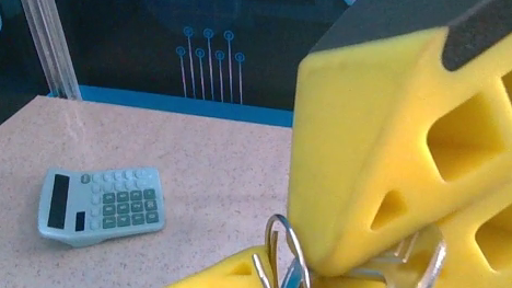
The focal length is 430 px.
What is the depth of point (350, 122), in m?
0.064
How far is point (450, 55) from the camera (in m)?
0.055
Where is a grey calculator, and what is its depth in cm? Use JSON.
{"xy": [101, 205], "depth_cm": 54.1}
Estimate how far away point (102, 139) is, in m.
0.691
